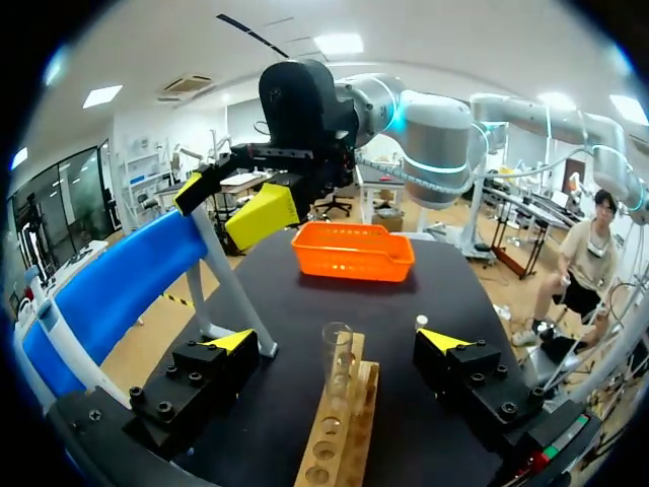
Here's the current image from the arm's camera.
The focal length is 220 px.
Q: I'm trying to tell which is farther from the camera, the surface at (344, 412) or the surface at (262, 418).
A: The surface at (262, 418), I'd say.
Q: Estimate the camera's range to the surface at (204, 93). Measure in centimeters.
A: Roughly 286.0 cm from the viewpoint.
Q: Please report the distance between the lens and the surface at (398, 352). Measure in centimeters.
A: About 34.0 cm.
